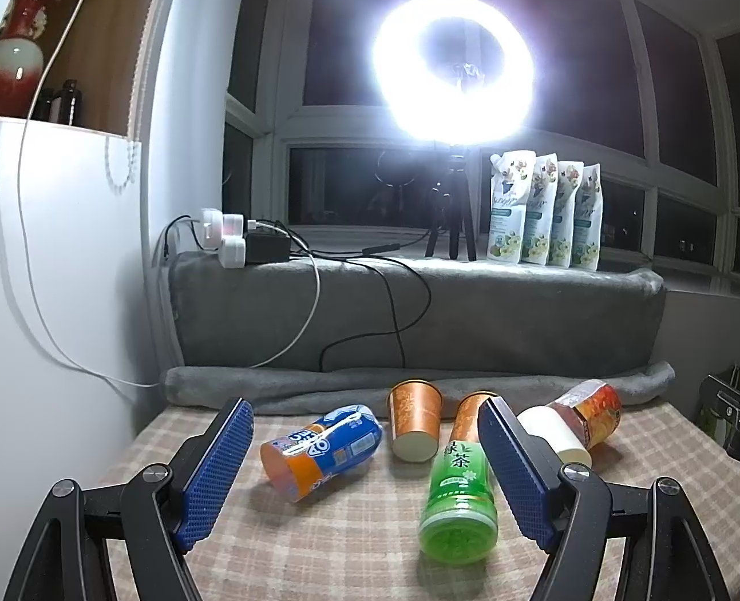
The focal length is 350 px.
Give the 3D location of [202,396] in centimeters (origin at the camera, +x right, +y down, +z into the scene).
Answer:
(-23.4, 13.3, 44.0)

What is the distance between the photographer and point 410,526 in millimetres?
279

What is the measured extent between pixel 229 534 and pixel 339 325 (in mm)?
310

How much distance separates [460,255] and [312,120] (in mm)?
848

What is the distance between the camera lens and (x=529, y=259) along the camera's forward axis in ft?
2.174

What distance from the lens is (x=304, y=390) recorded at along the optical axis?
0.464 meters

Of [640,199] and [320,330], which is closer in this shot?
[320,330]

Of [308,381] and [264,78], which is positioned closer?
[308,381]

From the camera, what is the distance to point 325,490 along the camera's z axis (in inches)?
12.73

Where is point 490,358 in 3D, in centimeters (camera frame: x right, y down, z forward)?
(18.0, 8.7, 50.2)

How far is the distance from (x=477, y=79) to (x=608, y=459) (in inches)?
24.95

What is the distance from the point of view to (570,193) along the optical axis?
61.2cm

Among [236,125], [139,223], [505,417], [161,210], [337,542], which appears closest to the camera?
[505,417]

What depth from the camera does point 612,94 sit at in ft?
3.558

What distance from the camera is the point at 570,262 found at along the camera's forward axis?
2.190 feet

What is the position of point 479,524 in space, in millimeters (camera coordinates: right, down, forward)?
(83, 167, 217)

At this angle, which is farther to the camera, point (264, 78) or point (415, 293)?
point (264, 78)

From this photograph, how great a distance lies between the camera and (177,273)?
467mm

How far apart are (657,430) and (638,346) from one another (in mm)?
175

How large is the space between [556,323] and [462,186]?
0.263 m

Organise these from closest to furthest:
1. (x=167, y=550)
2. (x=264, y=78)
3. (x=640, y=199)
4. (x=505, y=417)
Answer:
(x=167, y=550)
(x=505, y=417)
(x=264, y=78)
(x=640, y=199)

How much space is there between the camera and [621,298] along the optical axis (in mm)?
480

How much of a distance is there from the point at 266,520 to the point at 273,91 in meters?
1.239
